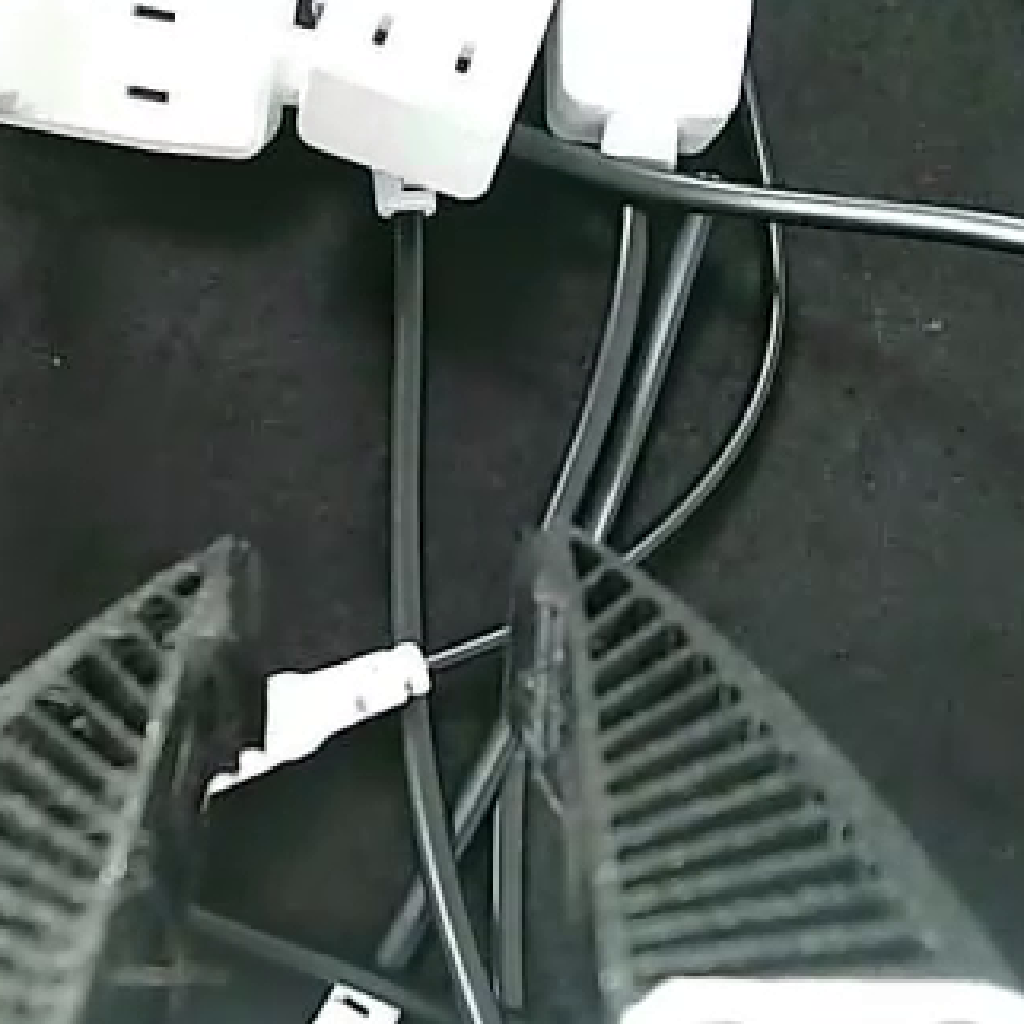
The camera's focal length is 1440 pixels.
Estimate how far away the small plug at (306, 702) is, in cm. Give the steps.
Actual size ≈ 1.1 cm
Opposite edges: (291, 672), (327, 743)
Size in the image = √((327 − 291)² + (743 − 672)²) = 80 px
Distance from the camera = focal length × actual size ÷ size in the image = 1440 × 1.1 ÷ 80 = 19.8 cm
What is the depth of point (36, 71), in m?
0.208
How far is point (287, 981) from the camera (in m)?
0.199
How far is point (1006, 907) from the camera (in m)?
0.203
